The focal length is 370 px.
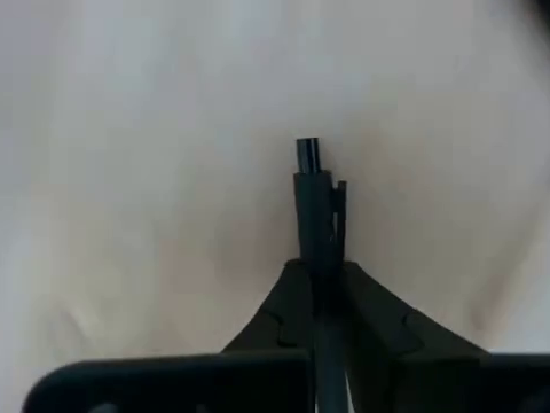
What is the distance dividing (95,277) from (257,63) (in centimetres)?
7.6

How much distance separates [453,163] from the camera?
92mm

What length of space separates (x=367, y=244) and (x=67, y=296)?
0.292 ft

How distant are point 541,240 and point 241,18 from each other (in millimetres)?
95

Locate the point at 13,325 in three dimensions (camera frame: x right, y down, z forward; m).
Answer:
(-0.080, 0.037, 0.116)

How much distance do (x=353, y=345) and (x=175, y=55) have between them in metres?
0.083

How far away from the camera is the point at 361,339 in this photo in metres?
0.074

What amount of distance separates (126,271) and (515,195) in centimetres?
10.7

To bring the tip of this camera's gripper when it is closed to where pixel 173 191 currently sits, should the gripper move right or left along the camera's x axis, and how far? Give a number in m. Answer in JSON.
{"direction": "left", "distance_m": 0.042}

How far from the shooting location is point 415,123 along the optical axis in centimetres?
9.2

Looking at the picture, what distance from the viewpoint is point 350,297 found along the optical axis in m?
0.082

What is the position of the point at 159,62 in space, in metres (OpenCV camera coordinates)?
(-0.030, -0.037, 0.097)

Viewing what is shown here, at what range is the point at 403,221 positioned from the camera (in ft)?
0.315

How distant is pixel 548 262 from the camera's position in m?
0.093

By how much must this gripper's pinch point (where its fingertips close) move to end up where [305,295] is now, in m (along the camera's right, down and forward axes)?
(-0.008, -0.001, -0.027)

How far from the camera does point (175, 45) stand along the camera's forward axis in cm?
9.6

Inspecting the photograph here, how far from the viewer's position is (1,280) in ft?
0.373

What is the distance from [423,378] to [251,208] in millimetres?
63

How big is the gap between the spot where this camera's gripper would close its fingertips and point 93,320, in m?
0.070

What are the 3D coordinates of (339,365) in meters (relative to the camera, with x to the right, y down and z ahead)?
(0.017, 0.043, 0.098)

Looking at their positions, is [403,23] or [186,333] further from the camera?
[186,333]

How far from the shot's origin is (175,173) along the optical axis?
0.333ft
